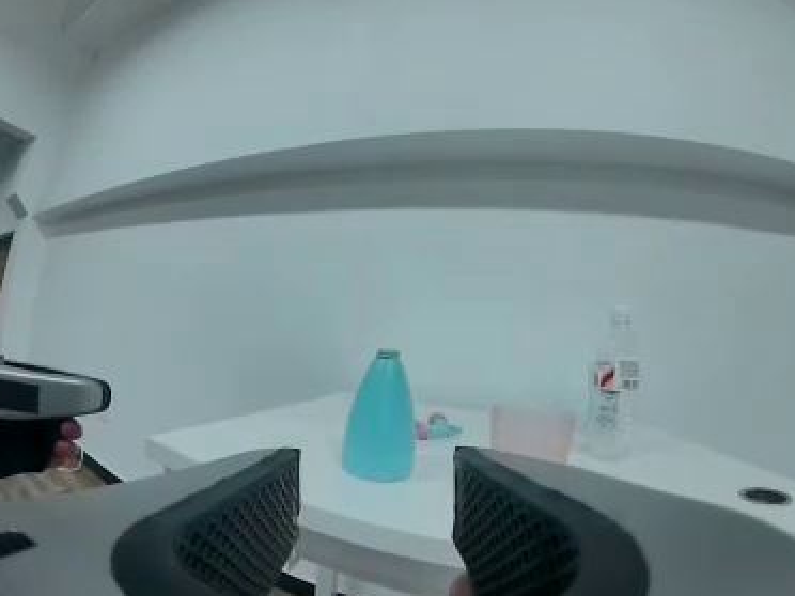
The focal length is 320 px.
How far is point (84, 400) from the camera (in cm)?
16.9
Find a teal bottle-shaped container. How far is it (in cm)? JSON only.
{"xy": [381, 417], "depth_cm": 32.9}
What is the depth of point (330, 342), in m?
0.960
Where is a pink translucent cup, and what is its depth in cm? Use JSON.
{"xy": [531, 434], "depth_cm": 25.5}
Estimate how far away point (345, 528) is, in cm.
23.8
